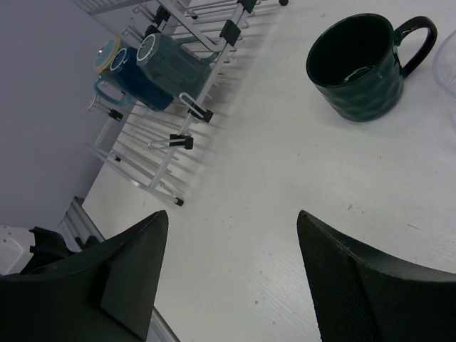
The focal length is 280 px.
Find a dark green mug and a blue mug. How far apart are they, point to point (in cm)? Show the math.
Dark green mug: at (353, 65), depth ≈ 34.9 cm
Blue mug: at (127, 75), depth ≈ 48.2 cm
Difference in the image plane ≈ 33.7 cm
Depth difference = 48.2 - 34.9 = 13.3 cm
Total distance = √(difference in the image plane² + depth difference²) = √(33.7² + 13.3²) = 36.2 cm
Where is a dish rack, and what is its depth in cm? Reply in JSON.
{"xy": [141, 154], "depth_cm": 63.6}
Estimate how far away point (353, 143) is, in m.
0.336
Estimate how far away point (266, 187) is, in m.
0.392
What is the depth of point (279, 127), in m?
0.416
